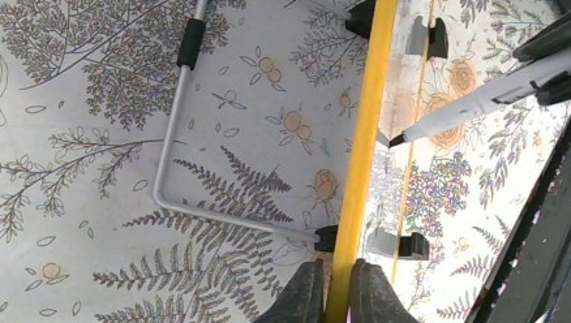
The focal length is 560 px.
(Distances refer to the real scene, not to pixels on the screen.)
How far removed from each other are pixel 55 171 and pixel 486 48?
1.086 feet

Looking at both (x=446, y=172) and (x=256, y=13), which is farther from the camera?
(x=446, y=172)

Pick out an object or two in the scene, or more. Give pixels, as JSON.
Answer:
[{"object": "wire stand", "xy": [193, 43]}]

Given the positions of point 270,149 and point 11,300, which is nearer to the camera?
point 11,300

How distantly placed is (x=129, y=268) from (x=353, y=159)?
0.183 m

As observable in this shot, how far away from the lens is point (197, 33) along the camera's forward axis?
1.054 feet

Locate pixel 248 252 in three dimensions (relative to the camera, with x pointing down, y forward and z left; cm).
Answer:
(5.2, 32.4, 2.0)

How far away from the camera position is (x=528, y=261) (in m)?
0.438

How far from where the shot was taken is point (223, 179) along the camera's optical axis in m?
0.322

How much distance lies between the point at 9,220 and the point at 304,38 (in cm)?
19.6

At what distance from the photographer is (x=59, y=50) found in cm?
29.2

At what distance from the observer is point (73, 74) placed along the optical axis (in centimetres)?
29.3

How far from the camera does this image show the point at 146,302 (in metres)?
0.294

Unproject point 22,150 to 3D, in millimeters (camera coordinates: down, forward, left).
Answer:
(-4, 278, 121)

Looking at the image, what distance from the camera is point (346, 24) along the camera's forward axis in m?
0.377

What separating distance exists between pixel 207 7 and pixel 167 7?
0.076ft

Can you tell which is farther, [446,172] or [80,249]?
[446,172]

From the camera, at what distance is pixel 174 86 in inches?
12.46
